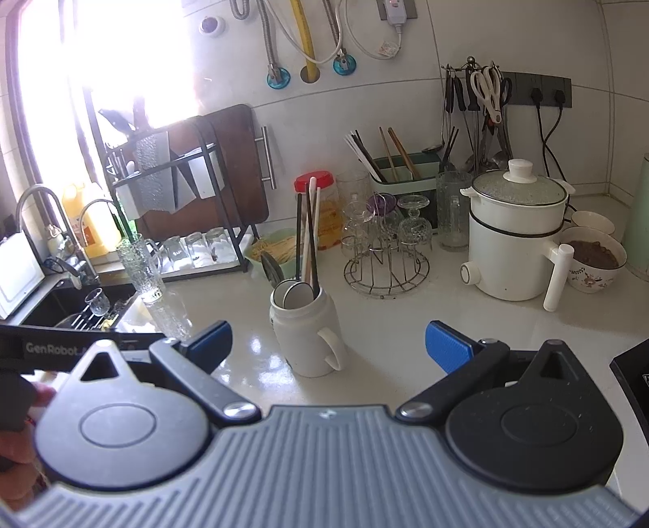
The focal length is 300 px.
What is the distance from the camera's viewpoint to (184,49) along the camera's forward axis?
0.573m

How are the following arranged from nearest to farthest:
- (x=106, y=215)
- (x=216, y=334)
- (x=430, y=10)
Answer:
(x=216, y=334), (x=430, y=10), (x=106, y=215)

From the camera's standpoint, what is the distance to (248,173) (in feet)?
2.248

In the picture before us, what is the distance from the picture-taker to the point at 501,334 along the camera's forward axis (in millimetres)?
387

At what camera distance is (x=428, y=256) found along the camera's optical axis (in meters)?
0.593

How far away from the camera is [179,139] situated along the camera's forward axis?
0.574 metres

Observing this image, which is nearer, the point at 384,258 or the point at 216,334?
the point at 216,334

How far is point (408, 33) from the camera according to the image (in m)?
0.547

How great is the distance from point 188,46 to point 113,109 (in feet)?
0.809

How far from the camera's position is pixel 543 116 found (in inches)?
23.51

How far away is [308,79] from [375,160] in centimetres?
25.2

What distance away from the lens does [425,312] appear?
18.41 inches

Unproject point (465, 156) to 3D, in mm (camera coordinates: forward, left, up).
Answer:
(654, -332, 229)

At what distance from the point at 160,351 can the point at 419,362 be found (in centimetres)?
37.7

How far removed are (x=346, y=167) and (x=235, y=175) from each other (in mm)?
274

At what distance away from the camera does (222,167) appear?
0.646m

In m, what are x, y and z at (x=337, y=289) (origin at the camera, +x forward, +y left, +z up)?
(0.567, -0.016, -0.075)

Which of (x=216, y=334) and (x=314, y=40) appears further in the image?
(x=314, y=40)

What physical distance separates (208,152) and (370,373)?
1.665 ft

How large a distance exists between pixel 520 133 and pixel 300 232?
654mm

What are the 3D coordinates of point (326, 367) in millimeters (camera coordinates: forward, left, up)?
(390, 3, -161)

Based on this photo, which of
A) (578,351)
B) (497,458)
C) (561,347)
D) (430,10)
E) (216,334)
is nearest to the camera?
(497,458)

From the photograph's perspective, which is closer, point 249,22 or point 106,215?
point 249,22
